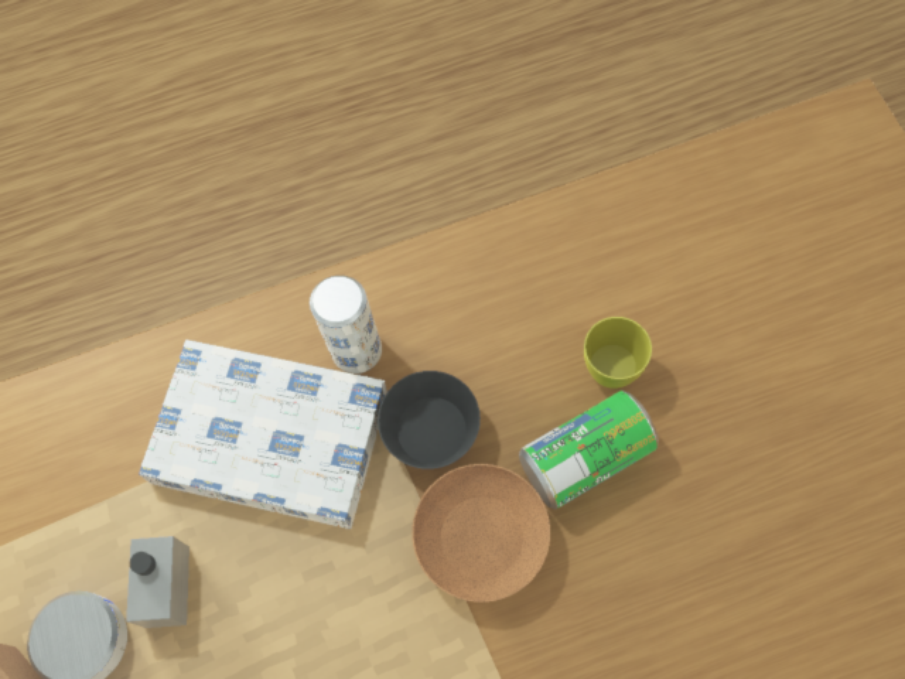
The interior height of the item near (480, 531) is 3cm.
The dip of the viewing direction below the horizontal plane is 68°.
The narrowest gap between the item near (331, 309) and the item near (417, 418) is 4cm.
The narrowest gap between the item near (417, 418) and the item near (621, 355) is 11cm.
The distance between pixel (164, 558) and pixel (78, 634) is 10cm.
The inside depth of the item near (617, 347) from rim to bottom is 5cm.
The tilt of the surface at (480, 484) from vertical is 47°.
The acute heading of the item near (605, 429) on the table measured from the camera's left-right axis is 30°.
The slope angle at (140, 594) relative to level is 0°.
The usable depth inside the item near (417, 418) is 4cm.
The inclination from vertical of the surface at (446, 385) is 21°.
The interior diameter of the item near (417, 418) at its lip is 10cm.
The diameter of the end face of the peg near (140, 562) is 2cm.
